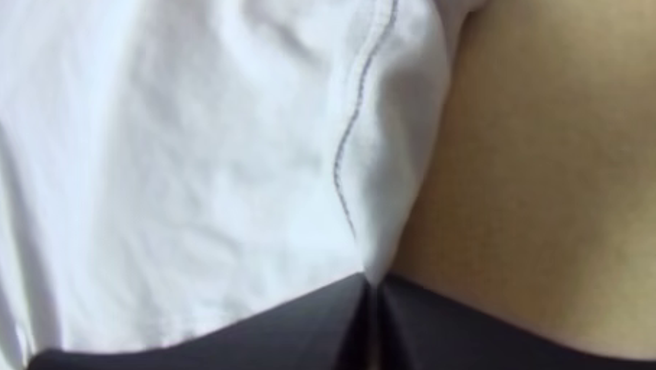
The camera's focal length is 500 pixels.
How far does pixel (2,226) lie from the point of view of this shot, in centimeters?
25.0
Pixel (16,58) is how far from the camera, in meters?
0.264
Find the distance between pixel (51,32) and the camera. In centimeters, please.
24.6
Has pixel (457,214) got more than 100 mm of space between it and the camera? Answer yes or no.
Yes
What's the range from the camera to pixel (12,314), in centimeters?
24.6
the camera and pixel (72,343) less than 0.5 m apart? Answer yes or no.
Yes
